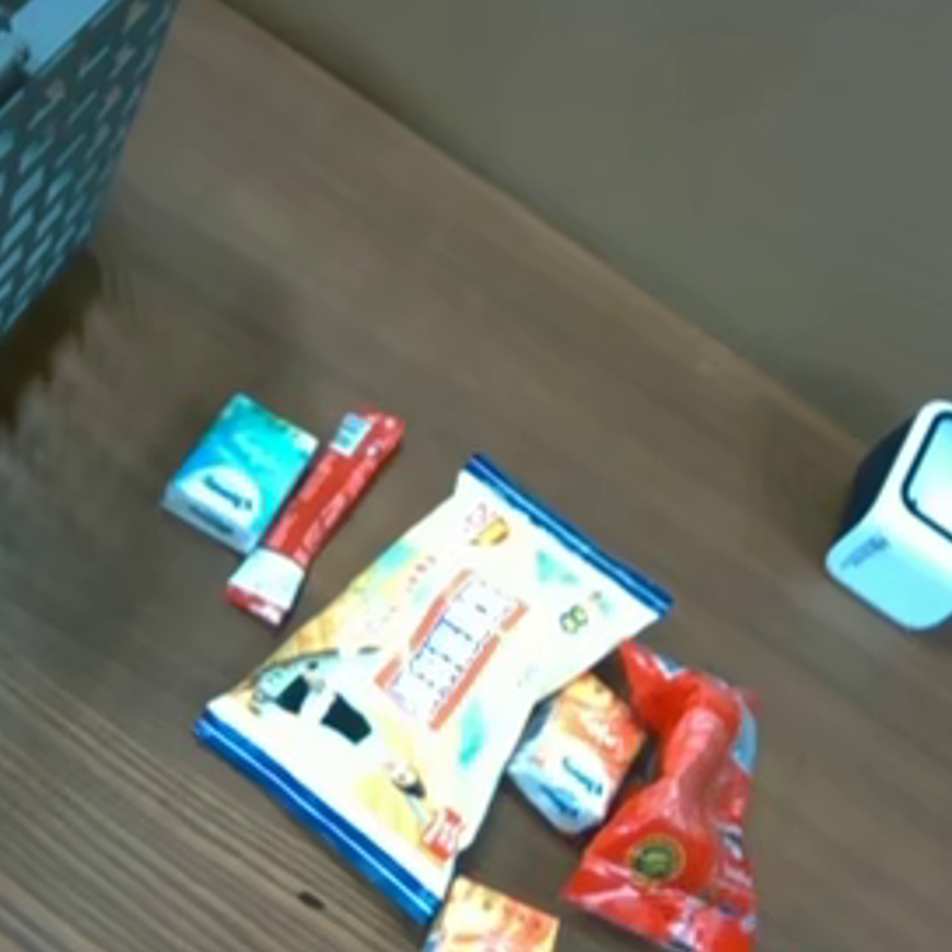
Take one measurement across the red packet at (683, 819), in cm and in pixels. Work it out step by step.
Physical size ~ 13.0 cm
Edge pixels: (655, 941), (715, 682)
Apparent size = sqrt((715 - 655)**2 + (941 - 682)**2) = 266 px
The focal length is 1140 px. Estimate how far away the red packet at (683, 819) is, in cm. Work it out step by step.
Distance = focal length * physical size / apparent size = 1140 * 13.0 / 266 = 55.7 cm
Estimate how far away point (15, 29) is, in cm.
31.9
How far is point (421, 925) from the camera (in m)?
0.525
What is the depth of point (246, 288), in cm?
67.9
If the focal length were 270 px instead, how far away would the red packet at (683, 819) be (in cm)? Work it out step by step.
Distance = focal length * physical size / apparent size = 270 * 13.0 / 266 = 13.2 cm
